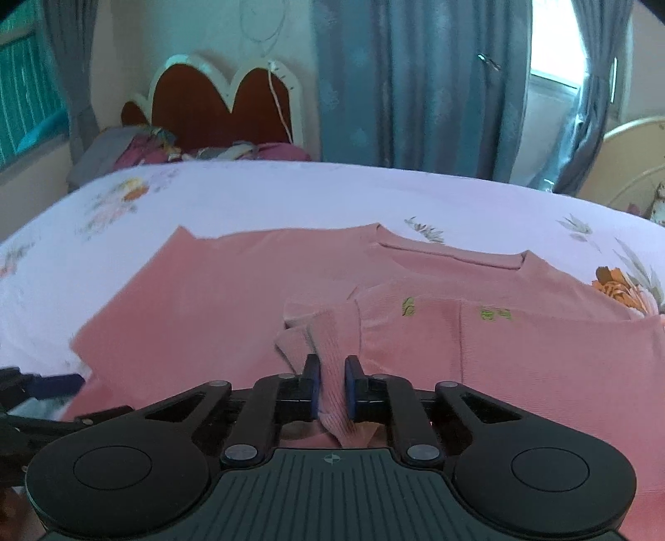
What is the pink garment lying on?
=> The pink garment is lying on a white sheet with a floral print.
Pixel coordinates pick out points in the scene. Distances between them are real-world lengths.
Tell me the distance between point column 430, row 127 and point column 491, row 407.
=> Approx. 1.255 metres
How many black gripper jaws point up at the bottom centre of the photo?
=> There are two black gripper jaws.
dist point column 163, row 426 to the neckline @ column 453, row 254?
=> Approx. 0.294 metres
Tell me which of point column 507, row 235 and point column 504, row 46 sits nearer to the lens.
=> Point column 507, row 235
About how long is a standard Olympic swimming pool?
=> 50 metres
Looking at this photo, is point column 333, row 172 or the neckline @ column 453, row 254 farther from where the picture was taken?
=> Point column 333, row 172
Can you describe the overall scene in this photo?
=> A pink long-sleeved top is spread out on a surface covered with a white floral sheet, with a black gripper in front of it. Behind it are blue-grey curtains, a window and a brown headboard-like panel with a pale scalloped edge. Part of another dark device shows at the left edge.
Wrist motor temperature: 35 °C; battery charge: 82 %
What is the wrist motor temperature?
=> 35 °C
